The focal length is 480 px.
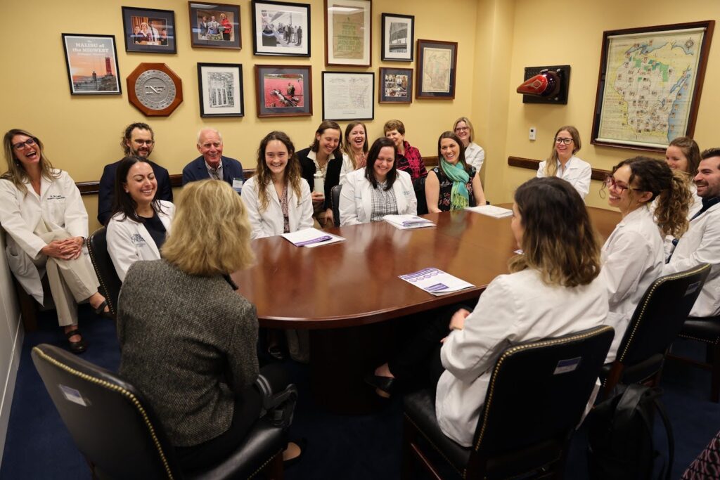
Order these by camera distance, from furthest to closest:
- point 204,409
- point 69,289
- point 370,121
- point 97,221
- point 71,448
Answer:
point 370,121 → point 97,221 → point 69,289 → point 71,448 → point 204,409

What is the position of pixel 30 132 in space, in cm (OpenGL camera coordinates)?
(-233, 76, -342)

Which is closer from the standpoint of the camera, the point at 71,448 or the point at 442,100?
the point at 71,448

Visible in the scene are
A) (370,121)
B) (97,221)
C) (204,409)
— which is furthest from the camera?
(370,121)

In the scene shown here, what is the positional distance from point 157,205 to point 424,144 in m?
3.20

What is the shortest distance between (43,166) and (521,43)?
4373mm

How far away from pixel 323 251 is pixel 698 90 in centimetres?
321

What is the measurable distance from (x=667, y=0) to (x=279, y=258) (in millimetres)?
3664

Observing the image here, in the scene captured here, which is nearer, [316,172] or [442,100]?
[316,172]

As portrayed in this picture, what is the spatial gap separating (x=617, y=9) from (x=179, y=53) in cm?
360

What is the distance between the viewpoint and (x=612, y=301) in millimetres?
1898

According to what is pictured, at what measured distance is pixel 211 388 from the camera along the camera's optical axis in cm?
134

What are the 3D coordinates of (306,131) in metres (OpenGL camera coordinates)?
(-0.49, 0.99, -4.40)

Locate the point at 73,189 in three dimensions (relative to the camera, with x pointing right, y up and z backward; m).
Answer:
(-1.95, 0.34, -3.29)

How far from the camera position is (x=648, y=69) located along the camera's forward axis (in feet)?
12.9

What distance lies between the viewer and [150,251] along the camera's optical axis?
233 centimetres

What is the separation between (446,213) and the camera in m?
3.29

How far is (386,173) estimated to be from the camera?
10.6 feet

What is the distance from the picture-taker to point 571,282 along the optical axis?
1275mm

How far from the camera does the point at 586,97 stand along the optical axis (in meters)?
4.41

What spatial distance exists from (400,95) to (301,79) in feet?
3.46

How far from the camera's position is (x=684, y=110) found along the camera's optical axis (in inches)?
147
